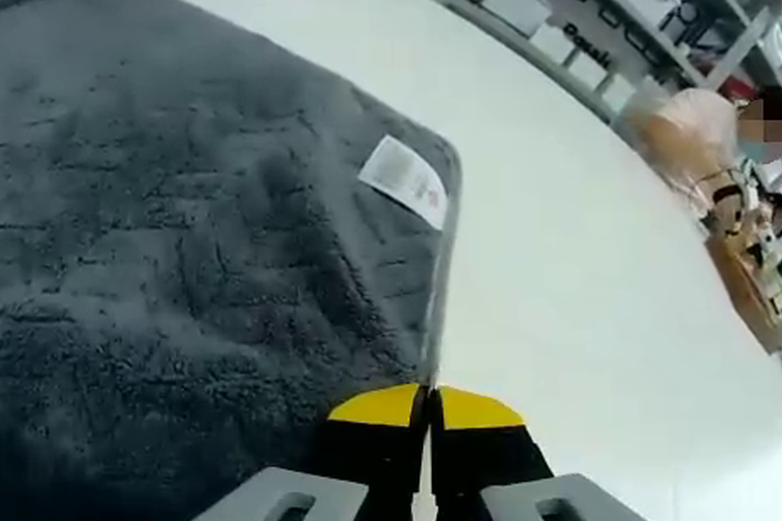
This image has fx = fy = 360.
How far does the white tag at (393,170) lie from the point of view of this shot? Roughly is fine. It's 19 cm away.
